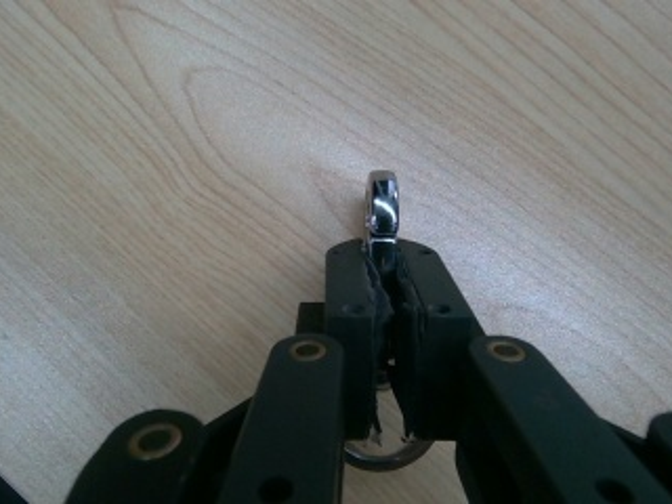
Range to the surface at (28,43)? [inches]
The surface at (28,43) sits about 4.7 inches away.
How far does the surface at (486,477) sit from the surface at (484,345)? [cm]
Somewhere around 1.9 centimeters.
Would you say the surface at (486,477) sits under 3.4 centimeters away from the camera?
nope
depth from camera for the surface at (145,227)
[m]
That's 0.113 meters.
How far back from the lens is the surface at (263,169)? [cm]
Its depth is about 11.7 centimeters.
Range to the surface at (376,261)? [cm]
It's about 9.3 centimeters away.
